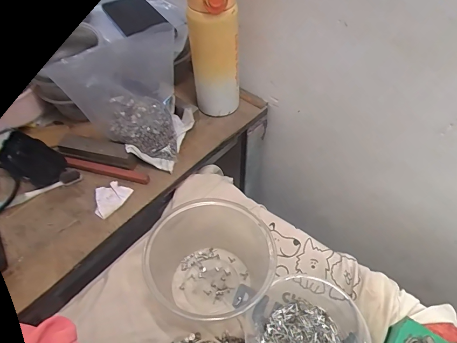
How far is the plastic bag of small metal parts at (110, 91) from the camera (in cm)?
47.4
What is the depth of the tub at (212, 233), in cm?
42.1
